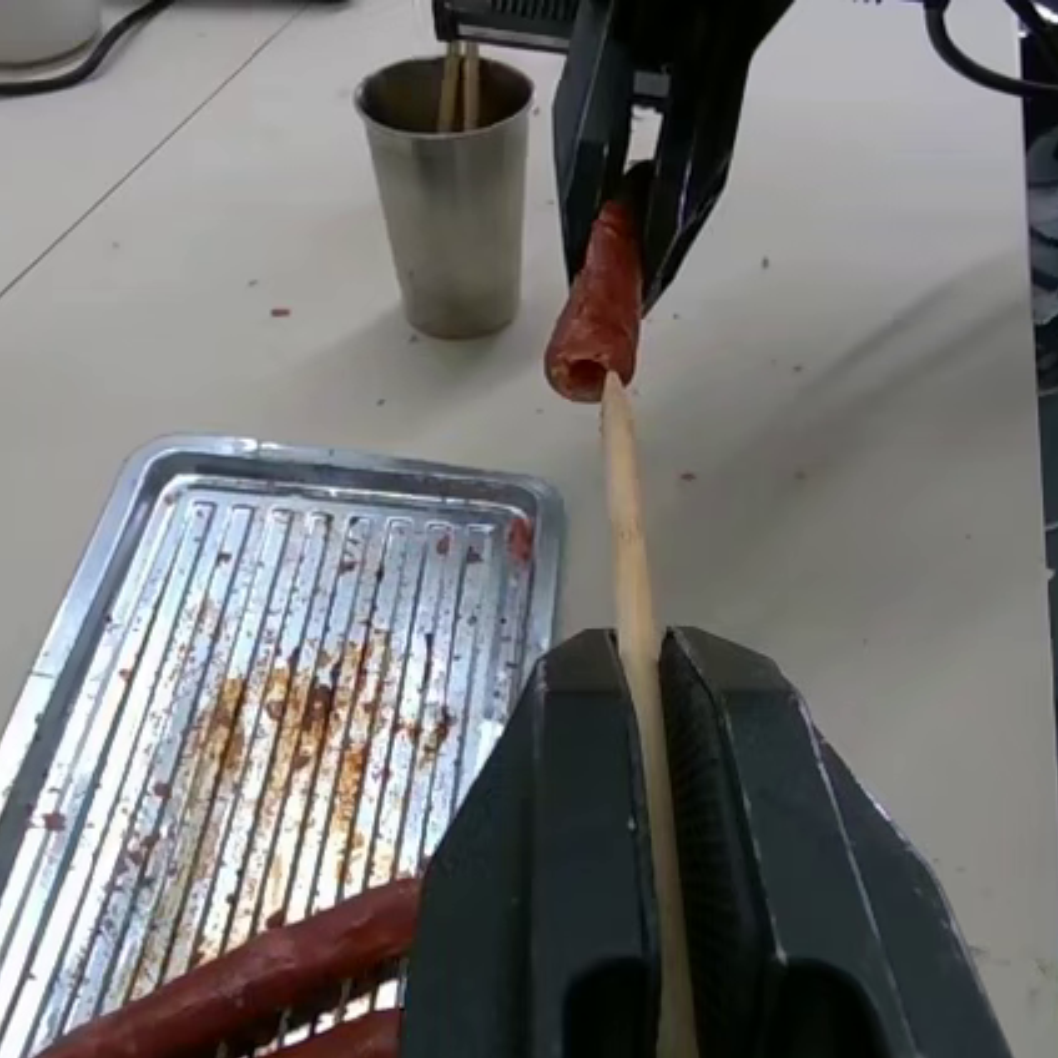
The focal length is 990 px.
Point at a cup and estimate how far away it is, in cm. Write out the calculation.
Pixel: (442, 188)
Edge pixels: (435, 58), (500, 330)
Size in pixels = √((500 − 435)² + (330 − 58)²) = 280 px
Real size ≈ 9.6 cm
Depth = focal length × real size / size in pixels = 990 × 9.6 / 280 = 33.9 cm
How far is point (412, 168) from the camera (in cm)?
32.6
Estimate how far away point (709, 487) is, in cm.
33.0
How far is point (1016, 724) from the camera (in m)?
0.274
